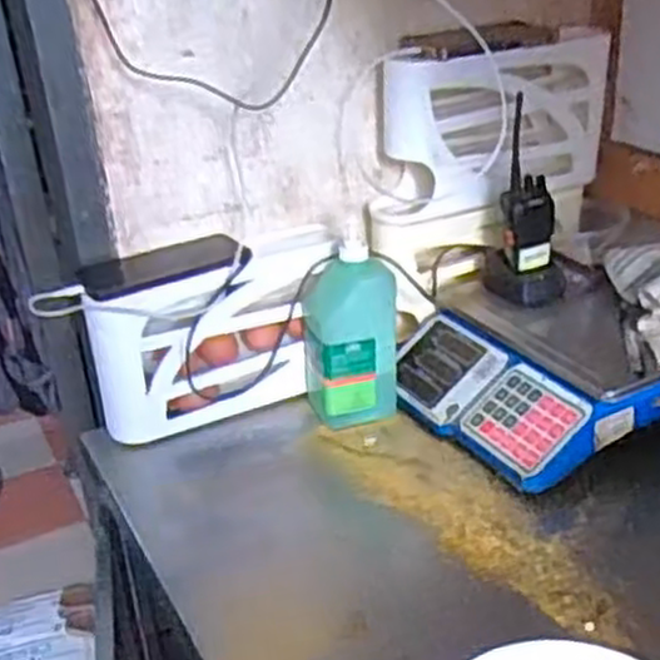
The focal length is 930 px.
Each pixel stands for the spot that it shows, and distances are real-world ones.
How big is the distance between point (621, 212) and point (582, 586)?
49.3cm

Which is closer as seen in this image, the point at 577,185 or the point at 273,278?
the point at 273,278

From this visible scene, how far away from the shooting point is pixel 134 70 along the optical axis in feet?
3.001

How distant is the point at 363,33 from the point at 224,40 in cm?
15.7

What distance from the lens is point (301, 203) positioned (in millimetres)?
1056

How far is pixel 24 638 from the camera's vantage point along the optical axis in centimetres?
188.9

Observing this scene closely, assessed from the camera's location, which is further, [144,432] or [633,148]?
[633,148]

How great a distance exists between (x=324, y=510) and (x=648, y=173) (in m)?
0.560

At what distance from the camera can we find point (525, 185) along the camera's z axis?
99.7 cm

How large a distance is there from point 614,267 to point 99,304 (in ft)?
1.794

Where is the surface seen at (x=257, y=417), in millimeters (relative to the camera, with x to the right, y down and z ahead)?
(-83, 102, 1069)

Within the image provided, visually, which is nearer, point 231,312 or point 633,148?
point 231,312

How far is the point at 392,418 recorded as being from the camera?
100.3 cm

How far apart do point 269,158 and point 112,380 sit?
295 mm

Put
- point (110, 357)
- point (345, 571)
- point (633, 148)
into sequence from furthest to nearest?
point (633, 148) → point (110, 357) → point (345, 571)

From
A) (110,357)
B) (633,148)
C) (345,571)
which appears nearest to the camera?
(345,571)

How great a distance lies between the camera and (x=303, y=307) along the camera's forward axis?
3.310ft

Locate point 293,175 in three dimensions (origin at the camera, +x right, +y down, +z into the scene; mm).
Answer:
(-40, -170, 1047)

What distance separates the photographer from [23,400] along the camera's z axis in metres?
1.783

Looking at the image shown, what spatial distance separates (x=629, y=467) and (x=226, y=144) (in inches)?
20.83

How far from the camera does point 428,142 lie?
1.002 m

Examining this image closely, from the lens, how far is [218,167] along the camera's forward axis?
0.992 m

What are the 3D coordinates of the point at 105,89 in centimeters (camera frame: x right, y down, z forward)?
(-21.4, -22.9, 91.6)
